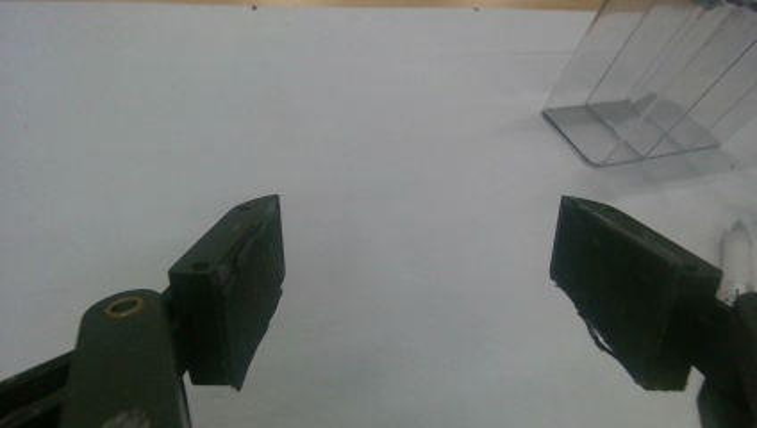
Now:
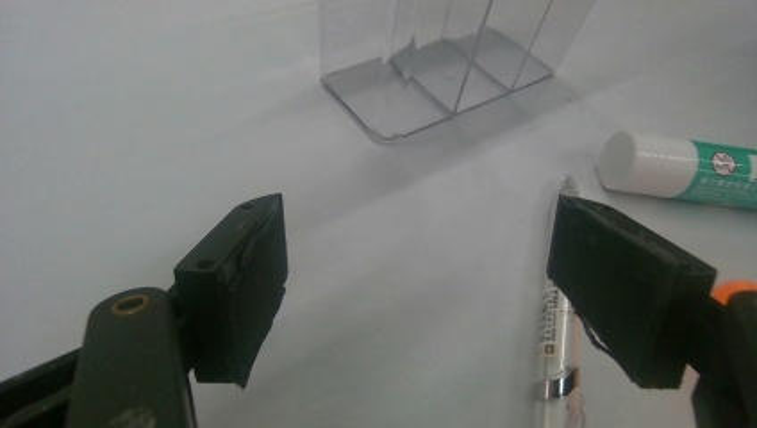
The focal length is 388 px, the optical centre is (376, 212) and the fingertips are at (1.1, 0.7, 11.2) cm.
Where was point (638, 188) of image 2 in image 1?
out of view
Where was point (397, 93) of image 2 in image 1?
[602, 133]
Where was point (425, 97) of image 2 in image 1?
[621, 141]
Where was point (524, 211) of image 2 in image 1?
[700, 237]
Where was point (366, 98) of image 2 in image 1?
[580, 132]
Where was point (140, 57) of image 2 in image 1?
[409, 70]
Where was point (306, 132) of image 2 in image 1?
[532, 147]
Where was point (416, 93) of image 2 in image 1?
[615, 137]
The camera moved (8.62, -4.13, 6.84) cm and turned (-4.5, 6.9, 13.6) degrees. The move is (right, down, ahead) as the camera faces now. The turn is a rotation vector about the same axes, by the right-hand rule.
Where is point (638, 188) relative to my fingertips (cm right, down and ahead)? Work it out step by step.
In image 1: out of view, so can't triangulate
Depth by eye: about 16.0 cm
Right of the camera = (x - centre x) * depth / focal length = (638 - 376) * 16.0 / 388 = 10.8 cm
Down from the camera = (y - centre y) * depth / focal length = (188 - 212) * 16.0 / 388 = -1.0 cm
Offset = (right, down, depth) - fingertips = (10.8, -1.0, 16.0) - (1.1, 0.7, 11.2) = (9.7, -1.7, 4.8) cm
Between the fingers? no
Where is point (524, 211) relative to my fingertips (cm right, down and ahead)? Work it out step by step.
In image 1: (700, 237)
Lens distortion: small
With the camera's turn undone = (700, 237) rotated by (4.5, -6.9, -13.6) degrees = (623, 140)
Parallax in x = 623 - 524 = 99 px
Pixels from centre = 623 - 376 = 247 px
Depth = (focal length * move right - pixels from centre * move ahead) / parallax = (388 * 8.62 - 247 * 6.84) / 99 = (3344.56 - 1689.48) / 99 = 1655.08 / 99 = 16.7 cm
Right of the camera = (x - centre x) * depth / focal length = (524 - 376) * 16.7 / 388 = 6.4 cm
Down from the camera = (y - centre y) * depth / focal length = (211 - 212) * 16.7 / 388 = 0.0 cm
Offset = (right, down, depth) - fingertips = (6.4, 0.0, 16.7) - (1.1, 0.7, 11.2) = (5.3, -0.7, 5.5) cm
Between the fingers? no
